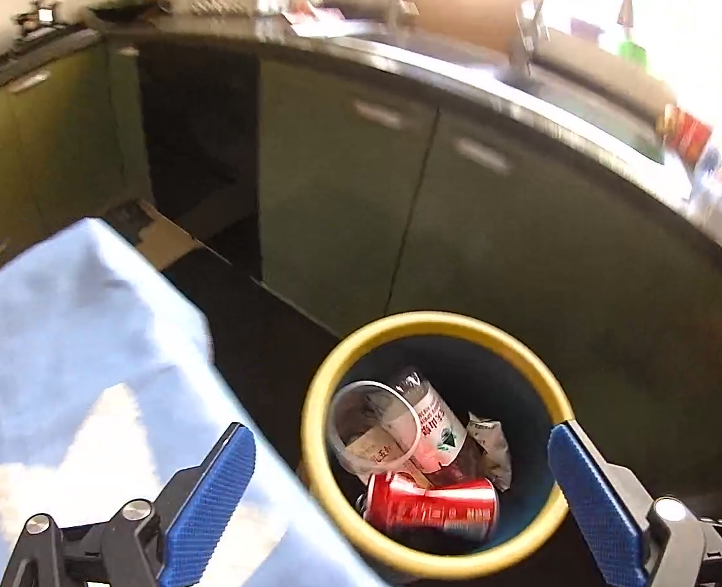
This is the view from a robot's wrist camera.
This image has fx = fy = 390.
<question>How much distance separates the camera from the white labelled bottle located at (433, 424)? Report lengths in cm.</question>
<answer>~34.3 cm</answer>
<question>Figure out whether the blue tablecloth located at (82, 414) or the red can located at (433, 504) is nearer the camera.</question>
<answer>the blue tablecloth</answer>
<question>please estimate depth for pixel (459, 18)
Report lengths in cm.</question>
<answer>~83.7 cm</answer>
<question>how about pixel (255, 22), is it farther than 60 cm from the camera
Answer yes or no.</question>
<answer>yes</answer>
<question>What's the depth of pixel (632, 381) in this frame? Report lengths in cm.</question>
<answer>~56.8 cm</answer>
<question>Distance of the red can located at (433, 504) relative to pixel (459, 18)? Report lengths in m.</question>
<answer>~1.081 m</answer>
